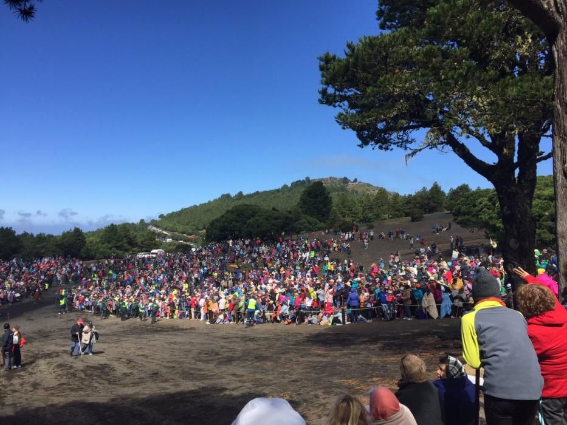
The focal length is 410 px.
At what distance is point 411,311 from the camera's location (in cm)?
1600

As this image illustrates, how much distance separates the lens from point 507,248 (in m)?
11.5

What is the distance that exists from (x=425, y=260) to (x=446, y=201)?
56.1 metres

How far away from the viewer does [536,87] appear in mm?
9227

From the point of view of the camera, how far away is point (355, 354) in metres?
11.3

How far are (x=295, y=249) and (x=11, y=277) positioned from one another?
29.4 meters

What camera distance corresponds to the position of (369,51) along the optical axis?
1159 centimetres

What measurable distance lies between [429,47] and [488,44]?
1.70m

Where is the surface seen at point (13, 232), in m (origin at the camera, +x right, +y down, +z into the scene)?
(-47.27, 3.46, 71.00)

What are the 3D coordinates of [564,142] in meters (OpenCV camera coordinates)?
(3.97, -0.98, 5.71)

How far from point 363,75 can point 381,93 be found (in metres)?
0.91

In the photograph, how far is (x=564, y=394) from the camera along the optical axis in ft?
11.1

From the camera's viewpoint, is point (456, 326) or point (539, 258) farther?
point (539, 258)

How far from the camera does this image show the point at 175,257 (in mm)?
48500

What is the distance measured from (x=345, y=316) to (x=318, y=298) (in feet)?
5.44

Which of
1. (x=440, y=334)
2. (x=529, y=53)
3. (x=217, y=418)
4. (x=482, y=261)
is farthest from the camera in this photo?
(x=482, y=261)

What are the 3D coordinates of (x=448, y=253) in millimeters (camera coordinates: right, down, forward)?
(15191, 3770, 37250)

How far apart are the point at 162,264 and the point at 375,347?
123 feet

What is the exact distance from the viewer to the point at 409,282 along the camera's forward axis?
16.7 meters

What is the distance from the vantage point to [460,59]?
1058cm

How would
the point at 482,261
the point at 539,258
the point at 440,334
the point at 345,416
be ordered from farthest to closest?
the point at 482,261, the point at 539,258, the point at 440,334, the point at 345,416

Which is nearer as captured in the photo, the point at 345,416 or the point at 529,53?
the point at 345,416

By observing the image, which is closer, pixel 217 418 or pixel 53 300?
pixel 217 418
